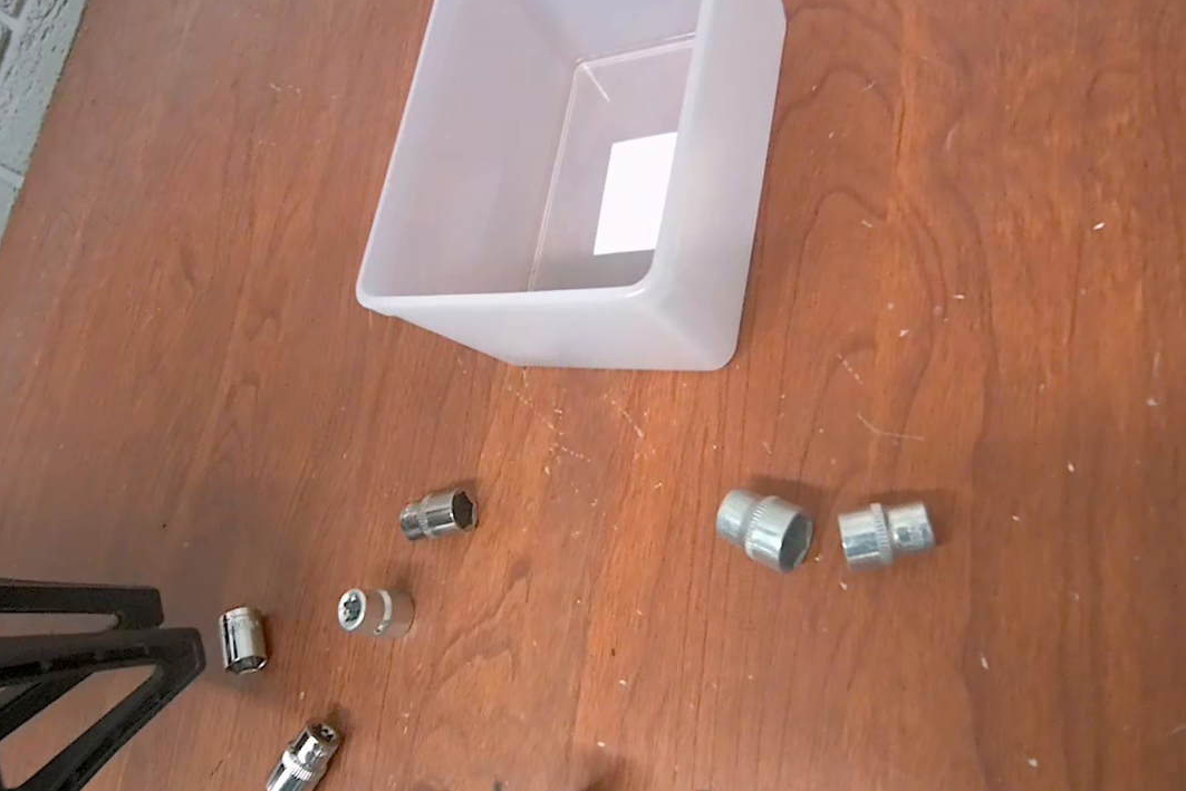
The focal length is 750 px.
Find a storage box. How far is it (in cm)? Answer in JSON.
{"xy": [572, 189], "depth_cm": 30.0}
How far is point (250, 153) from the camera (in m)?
0.453
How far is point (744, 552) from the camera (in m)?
0.228
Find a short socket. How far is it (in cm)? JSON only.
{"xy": [758, 523], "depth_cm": 21.1}
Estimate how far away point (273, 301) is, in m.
0.395
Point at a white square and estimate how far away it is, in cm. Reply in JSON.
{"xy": [639, 165], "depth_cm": 28.8}
